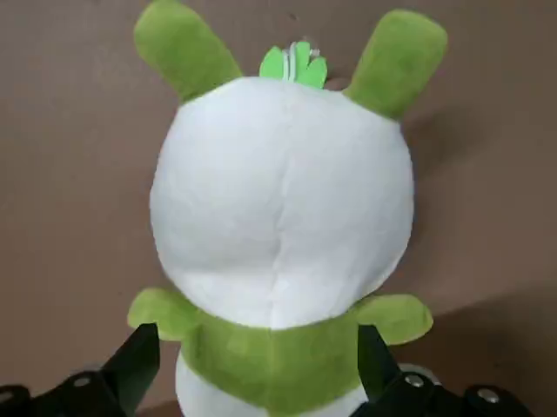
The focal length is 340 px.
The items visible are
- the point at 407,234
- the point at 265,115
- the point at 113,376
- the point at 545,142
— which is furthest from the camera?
the point at 545,142

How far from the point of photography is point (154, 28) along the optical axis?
12.1cm

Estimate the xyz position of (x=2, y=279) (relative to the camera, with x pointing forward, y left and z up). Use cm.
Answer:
(25.7, 21.3, -5.3)

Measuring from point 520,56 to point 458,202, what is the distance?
98mm

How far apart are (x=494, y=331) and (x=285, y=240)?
0.183m

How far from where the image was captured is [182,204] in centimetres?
13.7

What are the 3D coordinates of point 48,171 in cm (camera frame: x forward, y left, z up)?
(24.4, 16.9, 2.8)

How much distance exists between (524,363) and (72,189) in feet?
1.113

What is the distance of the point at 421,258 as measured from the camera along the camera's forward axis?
0.226 metres

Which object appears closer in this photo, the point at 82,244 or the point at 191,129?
the point at 191,129

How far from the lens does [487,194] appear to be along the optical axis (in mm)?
218

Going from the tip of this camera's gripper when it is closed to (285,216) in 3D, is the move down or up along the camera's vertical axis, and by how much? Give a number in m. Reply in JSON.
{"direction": "up", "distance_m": 0.052}

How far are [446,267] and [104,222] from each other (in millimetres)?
242

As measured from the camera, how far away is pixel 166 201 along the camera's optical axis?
0.459 feet

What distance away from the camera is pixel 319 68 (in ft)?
0.674

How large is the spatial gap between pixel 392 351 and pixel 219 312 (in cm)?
14.5

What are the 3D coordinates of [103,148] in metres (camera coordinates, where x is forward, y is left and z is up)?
(0.239, 0.126, 0.044)

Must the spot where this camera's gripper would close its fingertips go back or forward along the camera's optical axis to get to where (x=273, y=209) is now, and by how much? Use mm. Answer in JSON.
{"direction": "back", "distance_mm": 22}

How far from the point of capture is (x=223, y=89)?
0.446ft

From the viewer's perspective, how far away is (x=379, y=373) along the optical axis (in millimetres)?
106

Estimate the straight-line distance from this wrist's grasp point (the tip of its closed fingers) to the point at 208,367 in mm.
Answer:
31

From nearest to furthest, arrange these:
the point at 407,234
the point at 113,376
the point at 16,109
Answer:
the point at 113,376 < the point at 407,234 < the point at 16,109

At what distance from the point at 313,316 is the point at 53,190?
8.46 inches

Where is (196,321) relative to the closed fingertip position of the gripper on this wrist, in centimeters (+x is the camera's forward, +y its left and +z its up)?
(1.2, 3.3, -0.1)

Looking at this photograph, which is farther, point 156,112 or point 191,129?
point 156,112

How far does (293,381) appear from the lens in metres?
0.146

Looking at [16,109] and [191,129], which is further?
[16,109]
